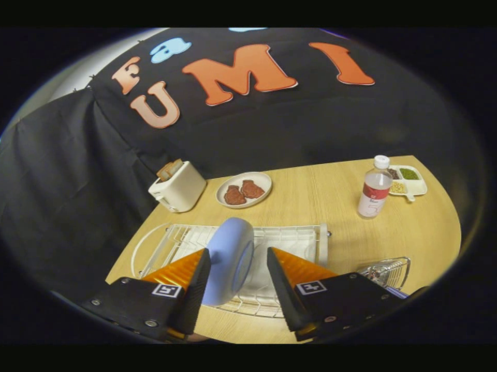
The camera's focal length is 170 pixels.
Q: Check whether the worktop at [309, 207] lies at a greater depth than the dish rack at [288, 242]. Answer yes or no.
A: yes
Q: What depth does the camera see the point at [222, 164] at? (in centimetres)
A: 70.3 cm, roughly.
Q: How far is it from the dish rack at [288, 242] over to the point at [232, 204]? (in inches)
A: About 9.3 in, straight-line.
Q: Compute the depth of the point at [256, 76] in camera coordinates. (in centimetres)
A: It's roughly 40.2 cm from the lens.
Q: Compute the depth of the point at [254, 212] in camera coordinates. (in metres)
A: Somewhere near 0.479 m.
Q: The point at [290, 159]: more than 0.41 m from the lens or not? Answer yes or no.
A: yes
